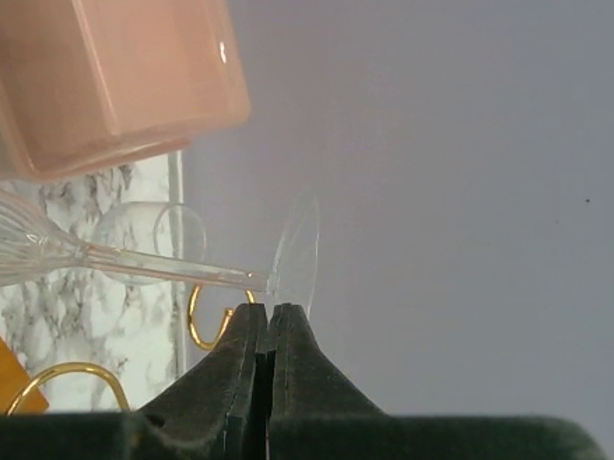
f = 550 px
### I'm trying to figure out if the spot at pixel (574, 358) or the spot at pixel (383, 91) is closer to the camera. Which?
the spot at pixel (574, 358)

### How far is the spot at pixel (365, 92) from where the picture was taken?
24.1 inches

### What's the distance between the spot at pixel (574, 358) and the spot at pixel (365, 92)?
13.4 inches

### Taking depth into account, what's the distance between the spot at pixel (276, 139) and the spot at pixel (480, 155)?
9.8 inches

